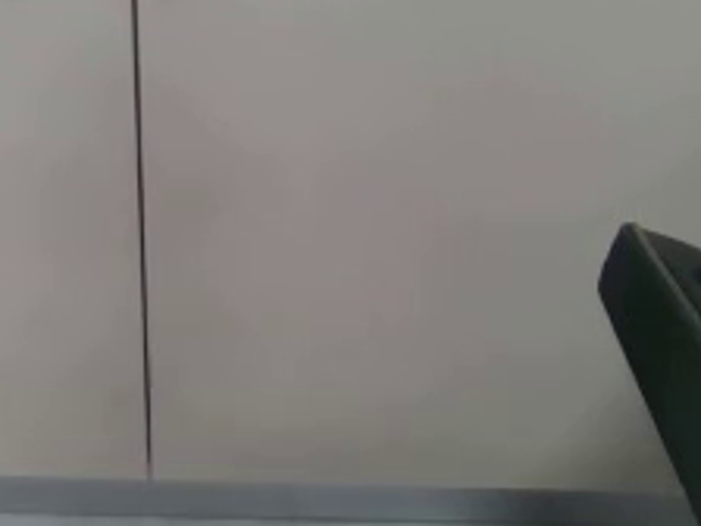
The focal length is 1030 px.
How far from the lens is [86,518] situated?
3.086ft

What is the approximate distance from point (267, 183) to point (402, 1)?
0.14 m

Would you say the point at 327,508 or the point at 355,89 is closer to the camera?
the point at 355,89

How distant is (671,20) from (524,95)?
0.09 metres

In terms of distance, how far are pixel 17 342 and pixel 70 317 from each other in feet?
0.16

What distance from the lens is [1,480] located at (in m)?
0.90

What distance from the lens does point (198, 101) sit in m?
0.60

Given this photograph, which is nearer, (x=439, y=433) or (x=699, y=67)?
(x=699, y=67)

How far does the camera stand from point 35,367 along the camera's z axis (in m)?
0.73

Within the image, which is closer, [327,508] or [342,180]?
[342,180]

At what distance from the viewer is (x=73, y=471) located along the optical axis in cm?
80.7

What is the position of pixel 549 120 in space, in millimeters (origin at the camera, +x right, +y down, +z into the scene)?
(113, -83, 635)

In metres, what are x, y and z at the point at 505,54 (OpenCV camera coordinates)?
(0.083, -0.117, 0.605)

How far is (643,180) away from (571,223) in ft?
0.16

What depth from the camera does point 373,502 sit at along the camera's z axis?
963 mm

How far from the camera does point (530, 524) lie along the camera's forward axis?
0.98 m

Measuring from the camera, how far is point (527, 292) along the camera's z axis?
2.365 ft
